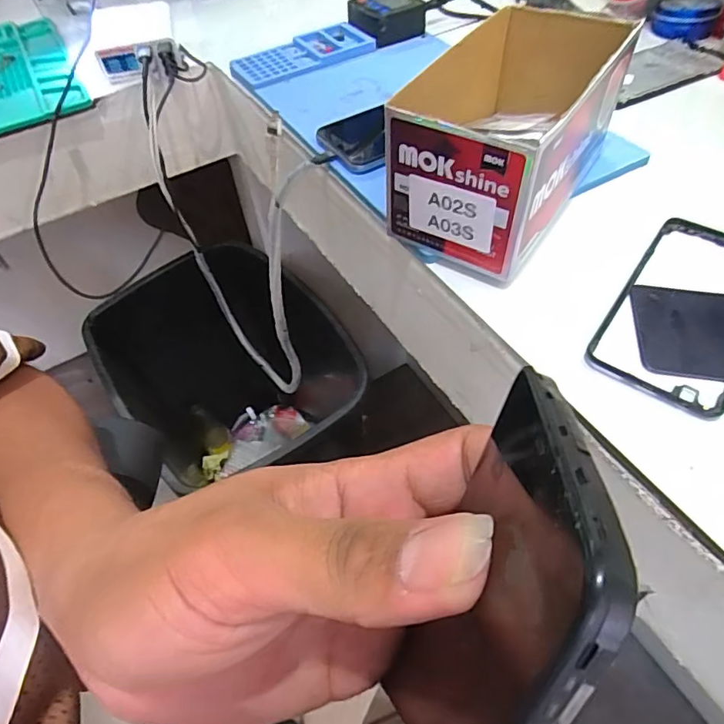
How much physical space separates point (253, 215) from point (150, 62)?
255 millimetres

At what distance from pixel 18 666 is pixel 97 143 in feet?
1.874

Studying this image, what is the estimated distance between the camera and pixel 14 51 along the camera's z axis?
61.8 cm

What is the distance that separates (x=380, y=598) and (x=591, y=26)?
41.9 cm

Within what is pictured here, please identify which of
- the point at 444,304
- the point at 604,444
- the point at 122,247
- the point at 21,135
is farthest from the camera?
the point at 122,247

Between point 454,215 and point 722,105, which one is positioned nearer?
point 454,215

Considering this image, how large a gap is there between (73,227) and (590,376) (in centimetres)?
117.4

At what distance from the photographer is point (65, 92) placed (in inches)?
21.85

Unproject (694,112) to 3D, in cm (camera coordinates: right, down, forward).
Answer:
(30.6, -22.9, 47.1)

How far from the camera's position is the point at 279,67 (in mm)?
550

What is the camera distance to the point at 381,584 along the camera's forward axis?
10.7 centimetres

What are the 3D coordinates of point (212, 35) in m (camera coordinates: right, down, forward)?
(-0.224, -0.487, 0.754)

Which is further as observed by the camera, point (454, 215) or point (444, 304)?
point (444, 304)

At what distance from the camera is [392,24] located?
552 millimetres

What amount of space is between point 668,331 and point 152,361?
0.749 meters

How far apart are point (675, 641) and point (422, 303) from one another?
0.864ft

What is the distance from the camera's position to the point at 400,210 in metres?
0.346

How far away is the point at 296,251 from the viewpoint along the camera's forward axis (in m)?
0.824

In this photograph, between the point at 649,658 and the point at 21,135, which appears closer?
the point at 21,135

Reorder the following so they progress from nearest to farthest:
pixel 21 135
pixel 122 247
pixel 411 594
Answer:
pixel 411 594, pixel 21 135, pixel 122 247

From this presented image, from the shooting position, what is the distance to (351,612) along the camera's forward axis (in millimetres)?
110

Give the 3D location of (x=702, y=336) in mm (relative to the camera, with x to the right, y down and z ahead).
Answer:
(201, -15, 304)

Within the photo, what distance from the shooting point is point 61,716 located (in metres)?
0.178
